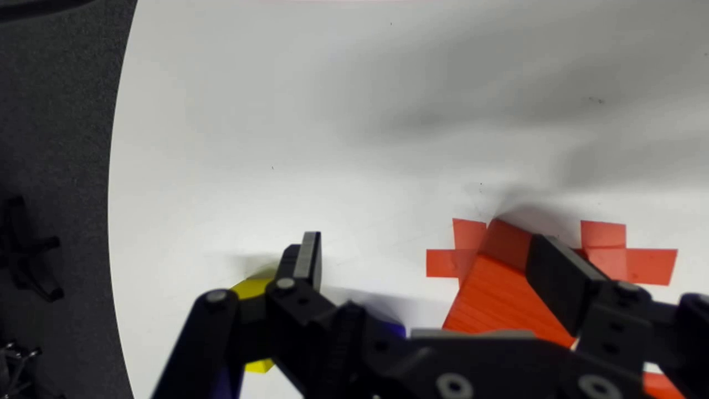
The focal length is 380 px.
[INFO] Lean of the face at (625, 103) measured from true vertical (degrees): 90
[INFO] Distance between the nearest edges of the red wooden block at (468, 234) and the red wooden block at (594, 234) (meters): 0.046
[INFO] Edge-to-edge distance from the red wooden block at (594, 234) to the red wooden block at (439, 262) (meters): 0.066
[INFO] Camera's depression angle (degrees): 59
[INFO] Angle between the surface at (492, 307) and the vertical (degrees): 81
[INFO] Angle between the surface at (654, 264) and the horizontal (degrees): 0
